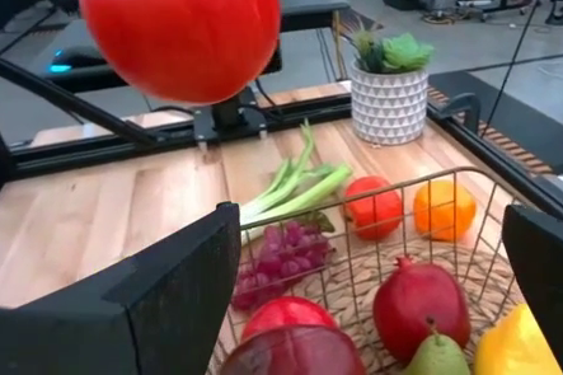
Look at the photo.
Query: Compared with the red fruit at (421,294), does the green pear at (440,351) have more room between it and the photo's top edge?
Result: yes
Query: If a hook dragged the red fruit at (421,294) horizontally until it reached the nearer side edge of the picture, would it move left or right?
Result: right
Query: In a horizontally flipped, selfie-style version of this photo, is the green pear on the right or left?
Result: left
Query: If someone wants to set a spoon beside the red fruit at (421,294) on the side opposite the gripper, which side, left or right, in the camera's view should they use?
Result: right
